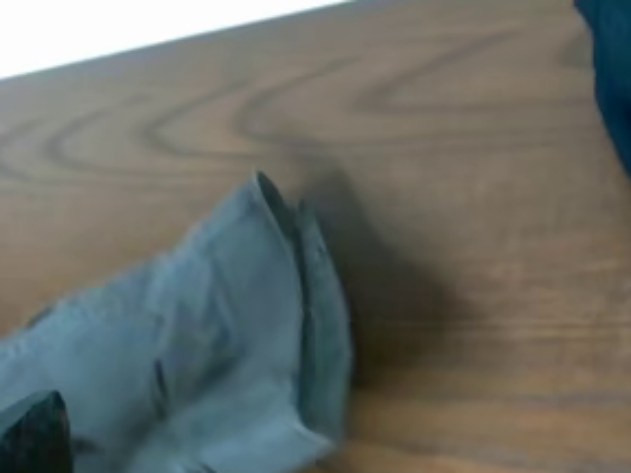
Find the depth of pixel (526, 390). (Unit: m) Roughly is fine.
~0.33 m
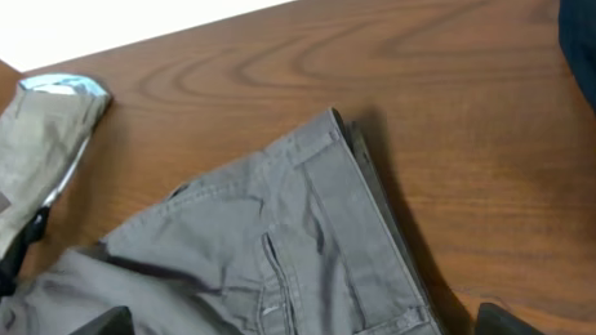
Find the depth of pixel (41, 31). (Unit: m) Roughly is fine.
~0.78 m
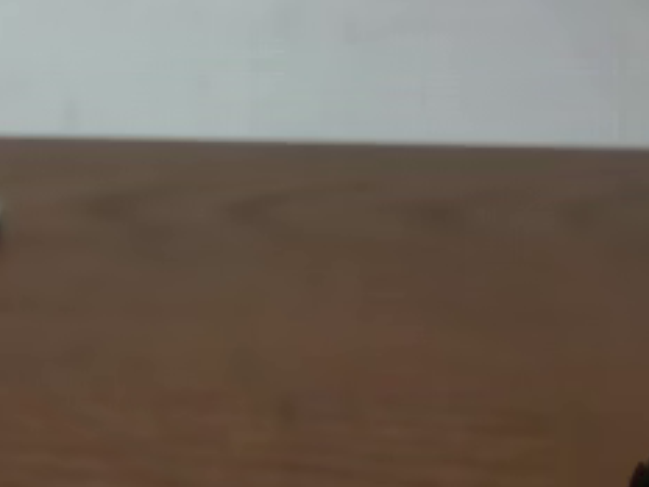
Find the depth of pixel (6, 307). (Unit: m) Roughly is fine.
~0.43 m
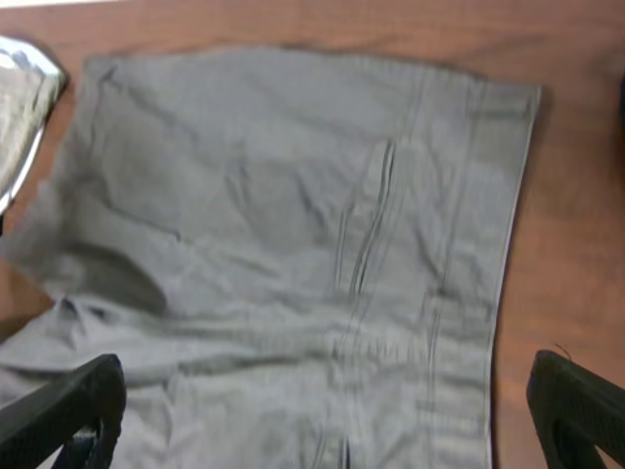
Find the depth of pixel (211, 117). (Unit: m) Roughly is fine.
~0.45 m
